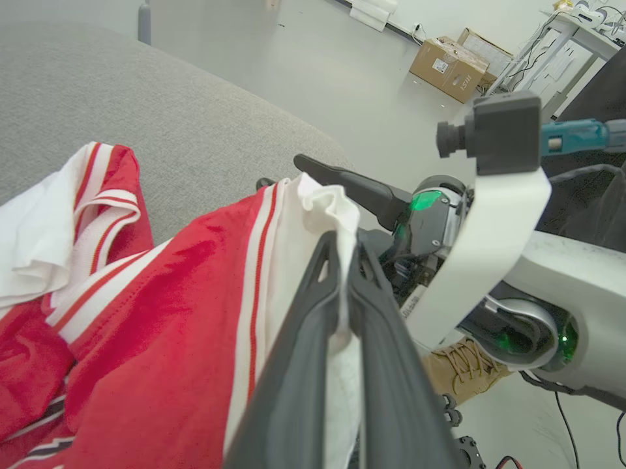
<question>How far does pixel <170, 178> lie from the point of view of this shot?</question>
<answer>Roughly 29.9 centimetres.</answer>
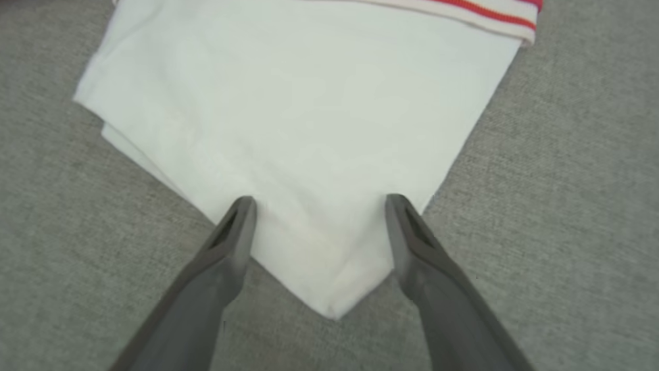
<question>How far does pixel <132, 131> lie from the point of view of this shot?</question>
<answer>Roughly 9.9 centimetres.</answer>
